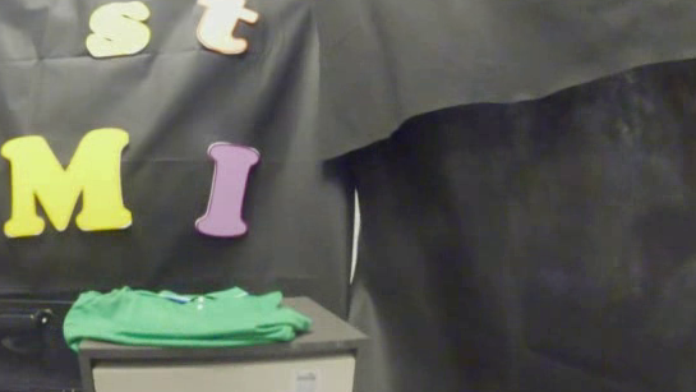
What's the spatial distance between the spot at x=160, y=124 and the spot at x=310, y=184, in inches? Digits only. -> 18.0
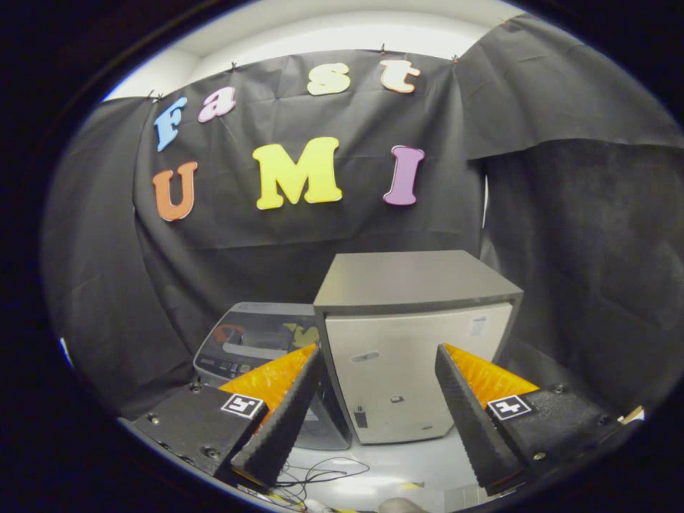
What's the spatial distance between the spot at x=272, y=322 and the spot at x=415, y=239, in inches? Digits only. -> 25.6
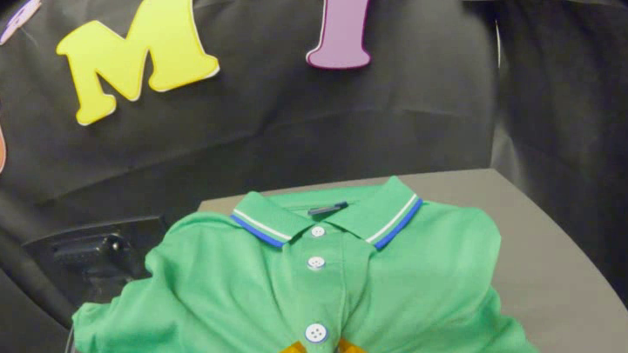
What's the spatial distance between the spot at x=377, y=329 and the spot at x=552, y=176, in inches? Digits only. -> 23.3
